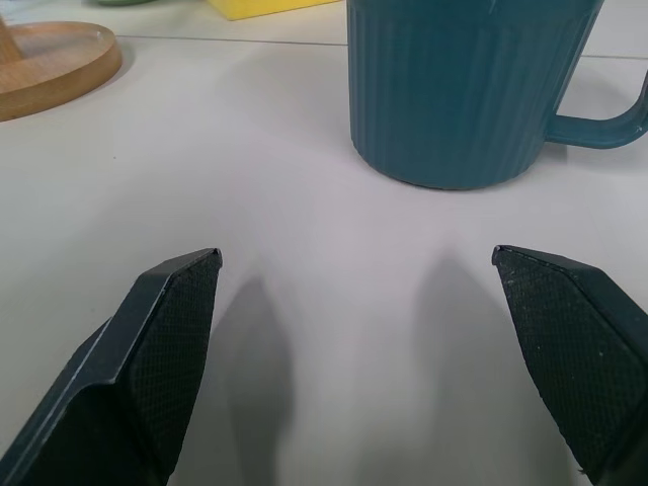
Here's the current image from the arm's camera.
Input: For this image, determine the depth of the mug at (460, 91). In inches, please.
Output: 4.5in
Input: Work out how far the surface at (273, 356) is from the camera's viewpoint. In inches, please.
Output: 4.1in
